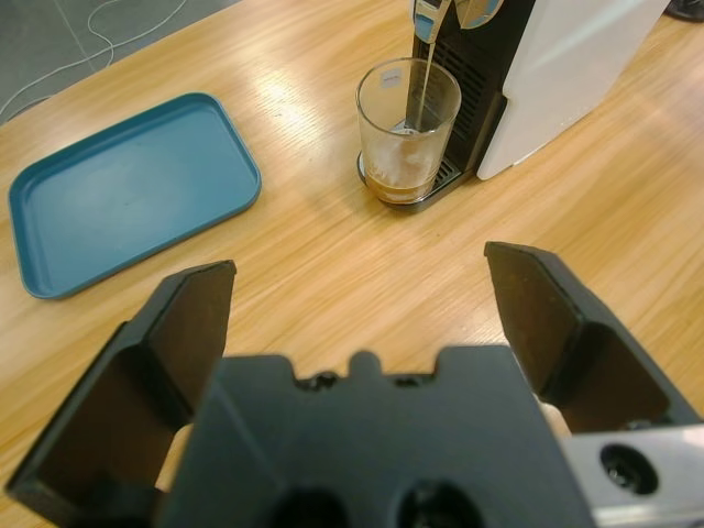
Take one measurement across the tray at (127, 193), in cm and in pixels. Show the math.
Physical size ≈ 24.0 cm
Edge pixels: (15, 247), (239, 137)
Size in the image = √((239 − 15)² + (247 − 137)²) = 250 px
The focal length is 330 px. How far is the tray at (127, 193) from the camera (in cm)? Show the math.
Distance from the camera = focal length × physical size ÷ size in the image = 330 × 24.0 ÷ 250 = 31.7 cm
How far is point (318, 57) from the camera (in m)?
0.393
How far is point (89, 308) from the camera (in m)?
0.292
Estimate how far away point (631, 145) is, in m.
0.336
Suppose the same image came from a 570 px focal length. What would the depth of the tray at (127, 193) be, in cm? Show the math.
Distance from the camera = focal length × physical size ÷ size in the image = 570 × 24.0 ÷ 250 = 54.7 cm
